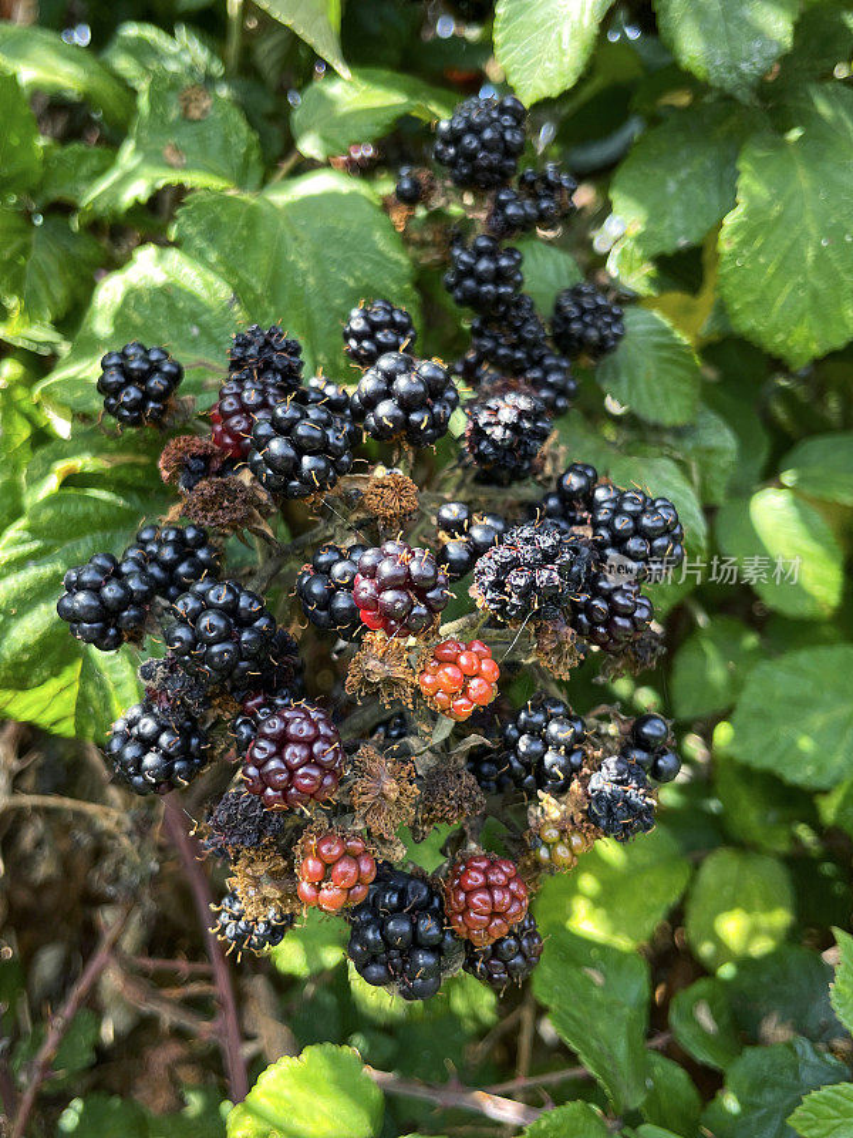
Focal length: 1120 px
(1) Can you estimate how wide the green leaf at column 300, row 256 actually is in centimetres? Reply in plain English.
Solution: Width-wise, the green leaf at column 300, row 256 comes in at 3.9cm.
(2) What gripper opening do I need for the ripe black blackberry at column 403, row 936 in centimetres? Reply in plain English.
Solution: The ripe black blackberry at column 403, row 936 is approximately 2.0cm in width.
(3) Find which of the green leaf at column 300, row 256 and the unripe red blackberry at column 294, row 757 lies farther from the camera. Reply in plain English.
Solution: Between the green leaf at column 300, row 256 and the unripe red blackberry at column 294, row 757, the one lying at greater depth is the green leaf.
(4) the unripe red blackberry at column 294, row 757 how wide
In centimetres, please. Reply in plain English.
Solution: Edge to edge, the unripe red blackberry at column 294, row 757 spans 1.6cm.
